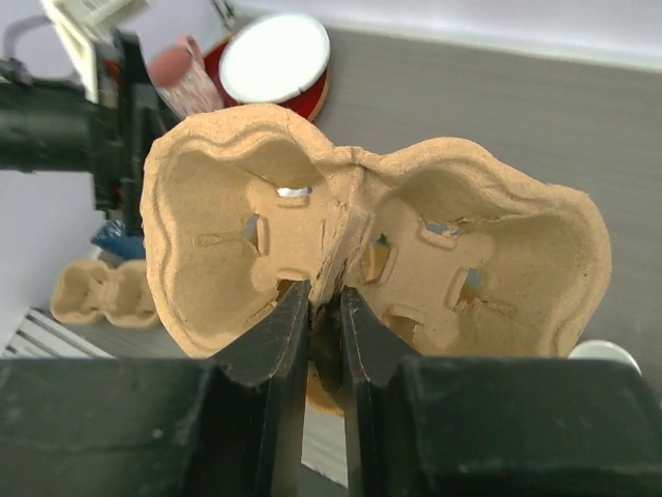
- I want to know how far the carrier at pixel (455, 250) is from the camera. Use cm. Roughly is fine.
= 17
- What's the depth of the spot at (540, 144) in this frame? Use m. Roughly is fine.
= 0.59
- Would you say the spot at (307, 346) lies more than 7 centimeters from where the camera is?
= yes
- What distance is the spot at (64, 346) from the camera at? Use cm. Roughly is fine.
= 68
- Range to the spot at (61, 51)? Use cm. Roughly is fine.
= 64
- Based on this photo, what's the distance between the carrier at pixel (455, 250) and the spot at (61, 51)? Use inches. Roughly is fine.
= 29
